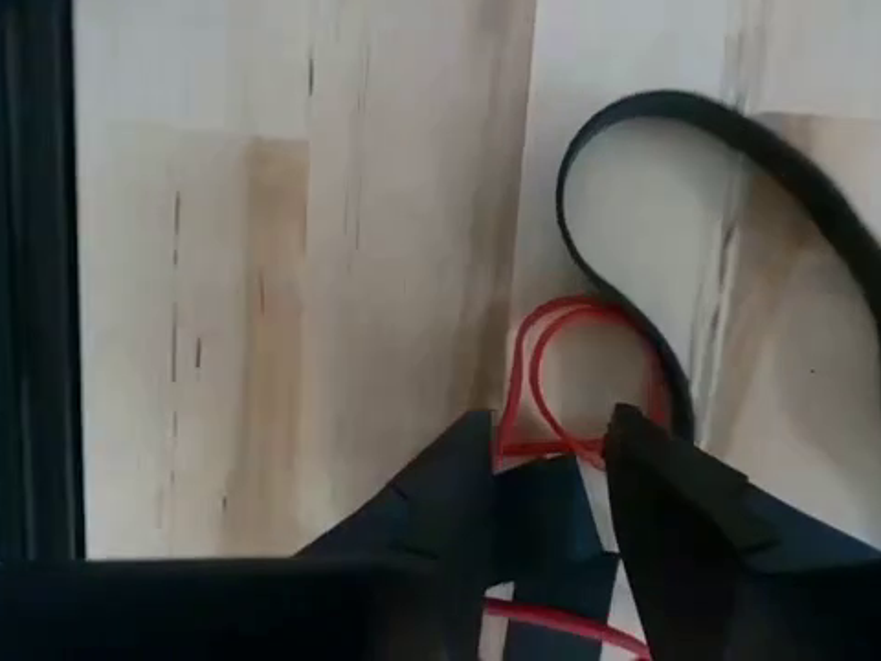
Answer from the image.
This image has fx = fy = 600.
Along the tool's pointing axis, how far past the tip is the black frame rail at <26, 276>?
(A) 15 mm
(B) 4 mm
(C) 29 mm
(D) 8 mm
-> (C)
left shift needed to align gripper with the black frame rail at <26, 276>?
(A) Yes
(B) No
-> (A)
In the picture from the camera on the wrist, what's the up/down difference between the black frame rail at <26, 276> and the gripper's direction line?
(A) up: 21 mm
(B) down: 21 mm
-> (A)
